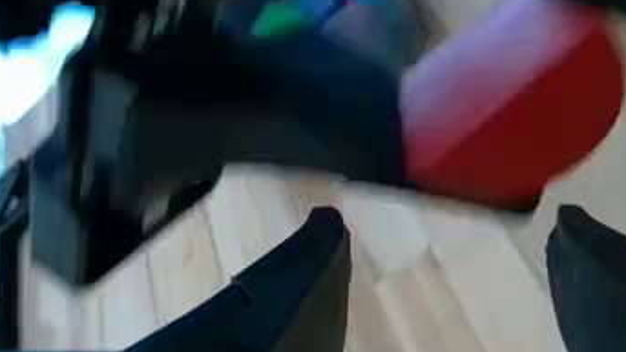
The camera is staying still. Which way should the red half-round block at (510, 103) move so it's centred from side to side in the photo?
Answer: left
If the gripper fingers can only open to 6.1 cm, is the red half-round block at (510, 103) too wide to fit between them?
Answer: no
